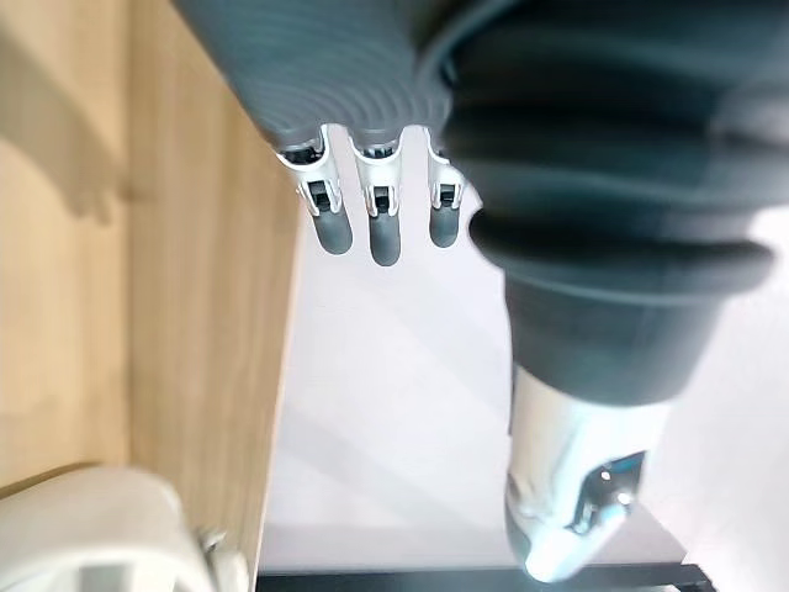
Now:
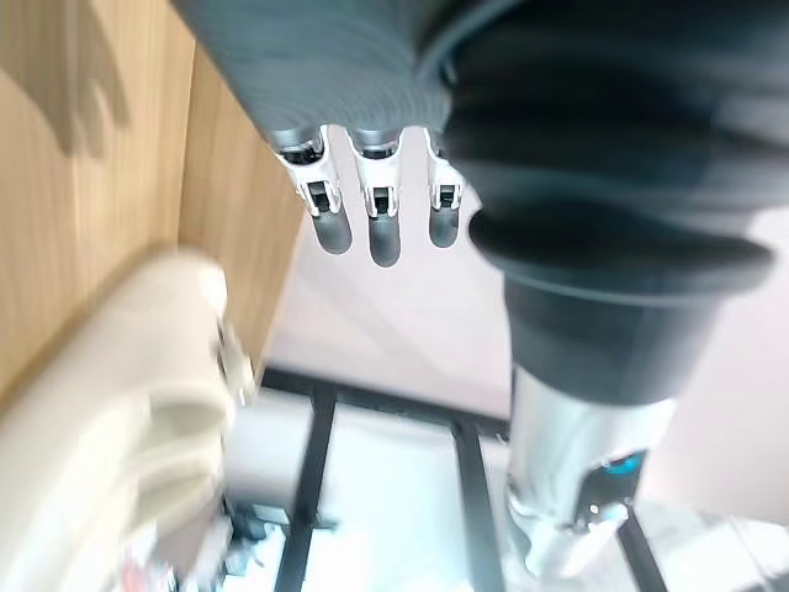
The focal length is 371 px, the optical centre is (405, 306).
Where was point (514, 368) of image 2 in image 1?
on the gripper
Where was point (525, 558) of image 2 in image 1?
on the gripper
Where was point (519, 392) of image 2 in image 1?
on the gripper
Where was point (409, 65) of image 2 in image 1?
on the gripper
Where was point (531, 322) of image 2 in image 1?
on the gripper
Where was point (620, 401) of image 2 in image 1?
on the gripper
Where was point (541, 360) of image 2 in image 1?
on the gripper
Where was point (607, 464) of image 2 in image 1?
on the gripper
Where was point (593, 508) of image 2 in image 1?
on the gripper
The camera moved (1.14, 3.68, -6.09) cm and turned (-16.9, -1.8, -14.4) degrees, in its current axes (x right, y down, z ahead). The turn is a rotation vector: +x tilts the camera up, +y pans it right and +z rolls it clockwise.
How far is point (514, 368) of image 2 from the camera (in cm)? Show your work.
Same point in image 1: it moves with the camera, so can't triangulate
Depth by eye ≈ 7.1 cm
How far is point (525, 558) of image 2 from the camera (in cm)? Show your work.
Same point in image 1: it moves with the camera, so can't triangulate
Depth by eye ≈ 9.7 cm
